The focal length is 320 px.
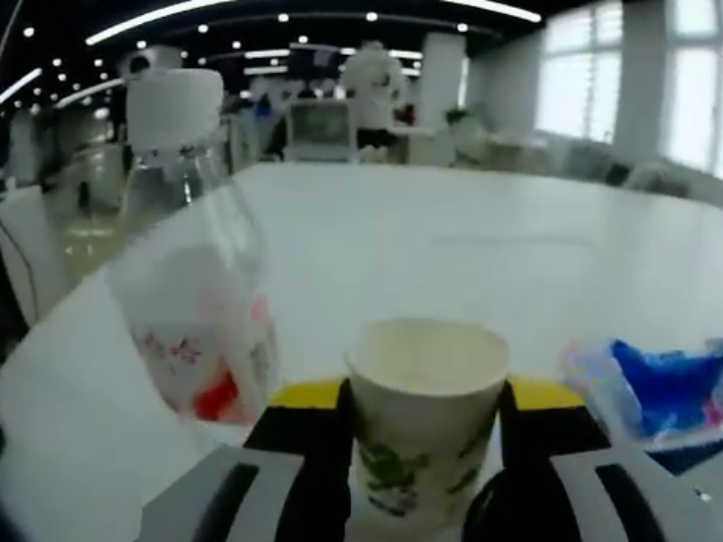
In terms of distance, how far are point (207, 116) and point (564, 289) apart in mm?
354

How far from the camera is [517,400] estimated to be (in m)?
0.082

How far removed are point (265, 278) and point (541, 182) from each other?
35.01 inches

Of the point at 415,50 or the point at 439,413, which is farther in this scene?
the point at 415,50

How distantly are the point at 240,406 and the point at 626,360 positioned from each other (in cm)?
18.1

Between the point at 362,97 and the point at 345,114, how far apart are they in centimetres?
70.7

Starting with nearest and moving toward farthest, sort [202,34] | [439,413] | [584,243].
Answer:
[439,413]
[584,243]
[202,34]

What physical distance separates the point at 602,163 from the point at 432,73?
3934 mm

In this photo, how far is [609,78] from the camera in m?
2.116

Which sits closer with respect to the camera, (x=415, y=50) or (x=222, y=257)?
(x=222, y=257)

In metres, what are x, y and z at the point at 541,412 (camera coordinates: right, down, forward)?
(0.048, 0.041, 0.074)

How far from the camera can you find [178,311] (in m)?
0.082

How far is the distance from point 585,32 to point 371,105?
2830 mm

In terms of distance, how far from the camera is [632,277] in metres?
0.314

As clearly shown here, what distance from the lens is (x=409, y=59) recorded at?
4796 millimetres

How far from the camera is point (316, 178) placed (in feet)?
2.529

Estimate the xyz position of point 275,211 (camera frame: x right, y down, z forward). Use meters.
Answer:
(-0.147, -0.096, 0.526)

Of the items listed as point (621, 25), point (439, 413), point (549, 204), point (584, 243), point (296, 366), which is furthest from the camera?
point (621, 25)

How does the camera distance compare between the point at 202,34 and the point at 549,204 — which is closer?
the point at 549,204

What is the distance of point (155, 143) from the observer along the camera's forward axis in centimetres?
7.1

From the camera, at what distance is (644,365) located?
12.0 cm

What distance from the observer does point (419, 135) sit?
283.0cm

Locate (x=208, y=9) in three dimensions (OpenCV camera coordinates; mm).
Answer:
(-2647, -3833, 3345)
